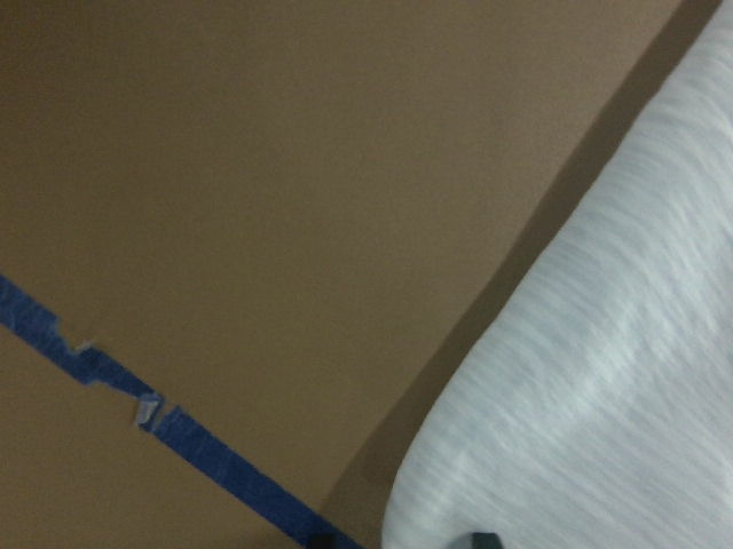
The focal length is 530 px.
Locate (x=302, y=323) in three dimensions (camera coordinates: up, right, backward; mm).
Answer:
(-13, -18, -151)

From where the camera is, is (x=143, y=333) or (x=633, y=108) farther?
(x=633, y=108)

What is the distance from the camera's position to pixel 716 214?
0.157 m

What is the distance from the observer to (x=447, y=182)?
6.12 inches

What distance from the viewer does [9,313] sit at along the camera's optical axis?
5.41 inches

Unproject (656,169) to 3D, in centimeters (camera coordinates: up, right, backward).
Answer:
(3.2, 8.5, -15.7)

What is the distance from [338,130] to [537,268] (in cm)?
7.1

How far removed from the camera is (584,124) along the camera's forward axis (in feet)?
0.531

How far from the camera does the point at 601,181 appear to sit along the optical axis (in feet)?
0.529

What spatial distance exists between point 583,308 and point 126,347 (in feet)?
0.422

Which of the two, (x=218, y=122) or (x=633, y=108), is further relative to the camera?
(x=633, y=108)

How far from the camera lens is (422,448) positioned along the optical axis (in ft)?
0.498

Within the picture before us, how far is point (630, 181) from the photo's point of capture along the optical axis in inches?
6.23

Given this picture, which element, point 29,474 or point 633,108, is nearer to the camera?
point 29,474

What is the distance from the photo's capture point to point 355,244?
5.99 inches

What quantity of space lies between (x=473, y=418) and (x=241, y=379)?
67 millimetres

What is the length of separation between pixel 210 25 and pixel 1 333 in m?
0.097

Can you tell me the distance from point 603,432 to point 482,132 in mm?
96

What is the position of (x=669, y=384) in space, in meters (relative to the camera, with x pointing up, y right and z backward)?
(-0.032, 0.091, -0.160)

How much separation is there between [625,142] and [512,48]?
0.147 ft

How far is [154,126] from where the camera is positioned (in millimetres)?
140
